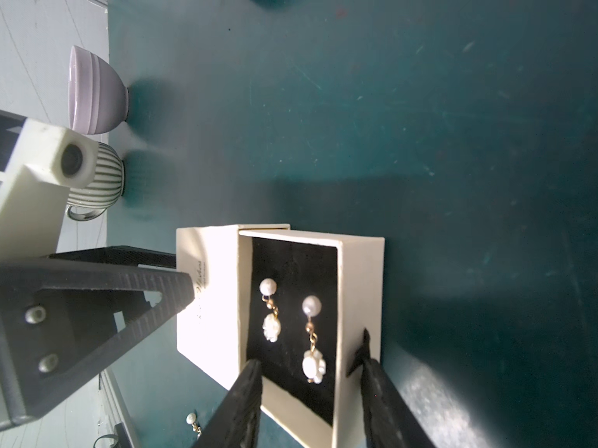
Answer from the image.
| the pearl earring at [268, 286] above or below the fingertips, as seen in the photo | Above |
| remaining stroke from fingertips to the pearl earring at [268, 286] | 44 mm |
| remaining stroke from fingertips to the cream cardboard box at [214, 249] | 63 mm |
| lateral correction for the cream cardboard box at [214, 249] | Left |
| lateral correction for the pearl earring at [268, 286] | Left |
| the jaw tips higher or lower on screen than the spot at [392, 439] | Higher |
